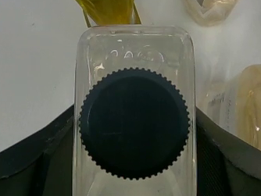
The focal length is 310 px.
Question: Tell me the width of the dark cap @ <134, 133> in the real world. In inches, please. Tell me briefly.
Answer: The dark cap @ <134, 133> is roughly 1.4 in across.

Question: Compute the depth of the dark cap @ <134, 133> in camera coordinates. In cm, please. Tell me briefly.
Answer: Along the camera's viewing axis, the dark cap @ <134, 133> is 9.8 cm out.

